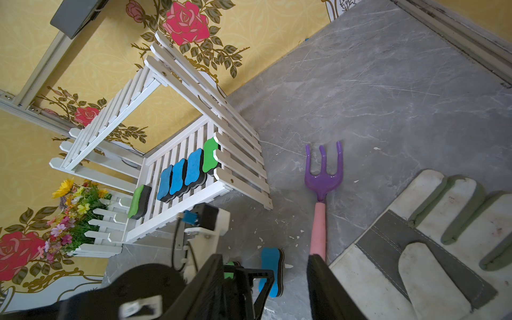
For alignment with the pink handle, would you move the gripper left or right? right
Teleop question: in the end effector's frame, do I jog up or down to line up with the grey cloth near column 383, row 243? down
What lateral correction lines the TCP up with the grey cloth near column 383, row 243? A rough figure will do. 7 inches right
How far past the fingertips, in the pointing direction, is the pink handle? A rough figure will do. ~6 inches
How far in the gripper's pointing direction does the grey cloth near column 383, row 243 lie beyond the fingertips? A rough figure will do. ~5 inches
